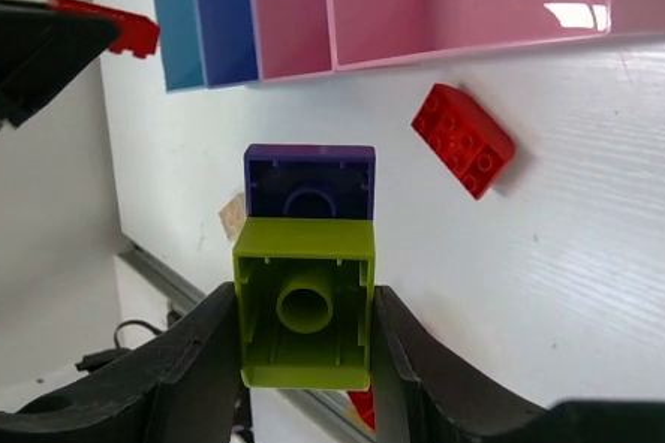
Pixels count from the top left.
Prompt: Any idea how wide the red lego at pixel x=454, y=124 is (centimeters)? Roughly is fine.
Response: Probably around 3 centimeters.

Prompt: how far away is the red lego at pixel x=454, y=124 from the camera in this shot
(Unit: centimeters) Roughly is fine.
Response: About 32 centimeters from the camera.

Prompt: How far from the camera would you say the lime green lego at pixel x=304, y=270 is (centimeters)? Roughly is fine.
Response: Around 14 centimeters.

